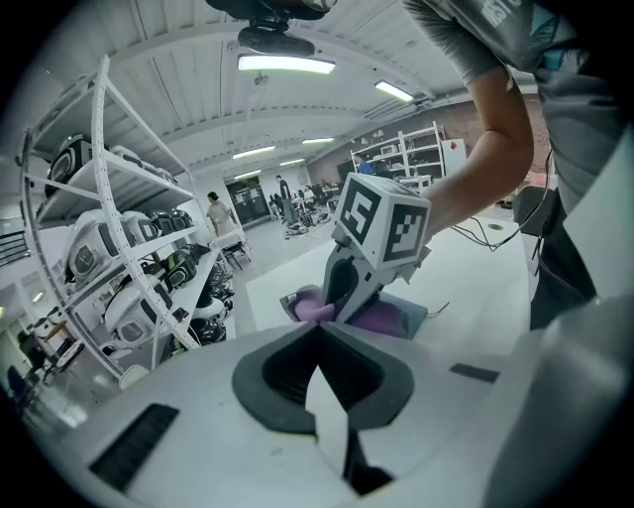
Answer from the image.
> Say the depth of point (243, 193).
A: 5.16 metres
B: 9.93 metres
C: 19.13 metres
D: 2.68 metres
A
> Depth of point (300, 176) from the viewer?
A: 3.36 metres
B: 5.49 metres
C: 1.26 metres
D: 2.06 metres
B
> Where along the depth axis is point (408, 251), counting from the camera?
A: 0.14 metres
B: 0.28 metres
A
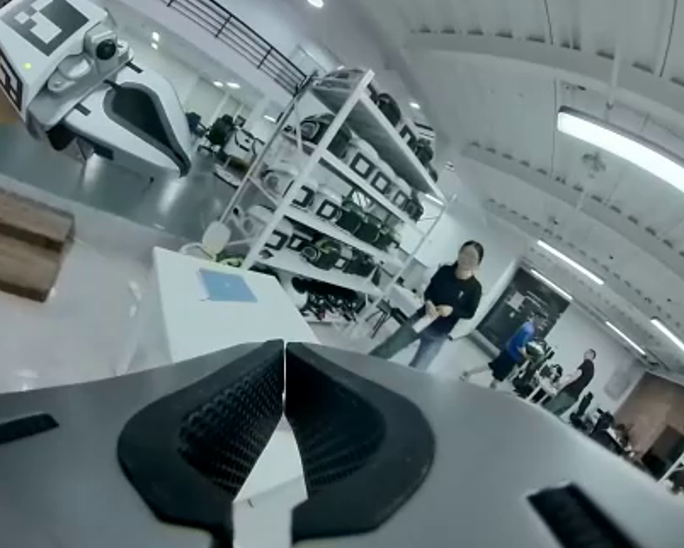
> Say the depth of point (201, 77).
A: 4.79 metres
B: 7.47 metres
C: 11.64 metres
D: 18.14 metres
A
> Depth of point (128, 118) from the viewer?
A: 0.13 metres
B: 0.22 metres
A
> Where along the depth axis is point (291, 337), counting from the camera?
A: 0.95 metres
B: 6.86 metres
C: 3.55 metres
D: 1.84 metres
A
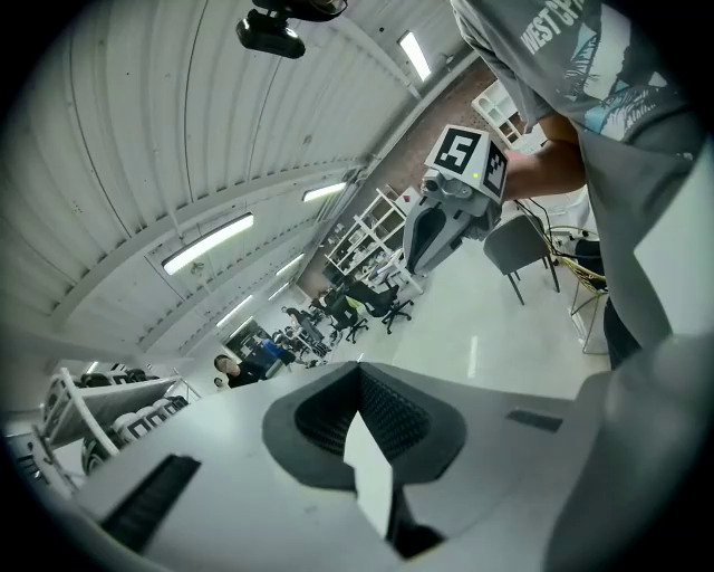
> Say the depth of point (384, 265).
A: 2.96 metres
B: 2.09 metres
C: 1.48 metres
A
> Depth of point (357, 250) from the viewer?
A: 5.02 metres
B: 2.71 metres
A
> Where along the depth axis is point (367, 343), counting from the camera?
A: 3.01 metres
B: 5.75 metres
A
